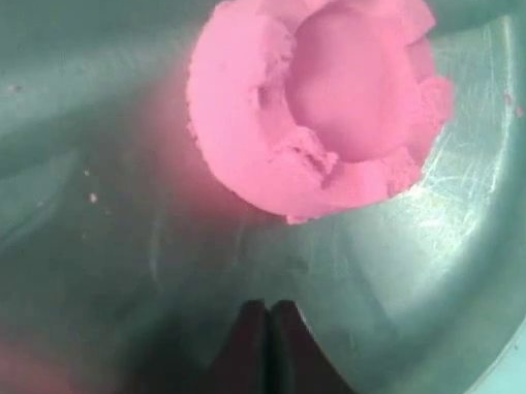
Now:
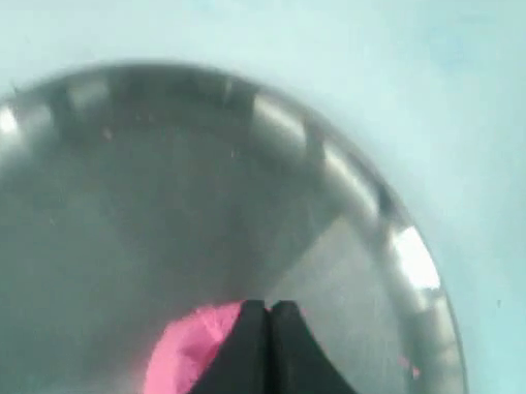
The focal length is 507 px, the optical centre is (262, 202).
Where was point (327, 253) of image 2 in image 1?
out of view
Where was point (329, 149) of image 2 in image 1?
out of view
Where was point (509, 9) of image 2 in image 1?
out of view
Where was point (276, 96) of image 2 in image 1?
out of view
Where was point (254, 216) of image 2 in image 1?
out of view
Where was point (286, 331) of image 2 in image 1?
on the gripper
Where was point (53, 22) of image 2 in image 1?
out of view
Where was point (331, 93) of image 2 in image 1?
out of view
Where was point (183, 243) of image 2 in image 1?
out of view
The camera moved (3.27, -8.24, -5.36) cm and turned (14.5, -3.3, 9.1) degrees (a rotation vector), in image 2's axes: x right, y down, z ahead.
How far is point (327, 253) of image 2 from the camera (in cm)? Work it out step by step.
Same point in image 1: out of view, so can't triangulate
Depth ~ 25.8 cm
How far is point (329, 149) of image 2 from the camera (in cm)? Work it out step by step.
Same point in image 1: out of view, so can't triangulate
Depth ~ 27.0 cm
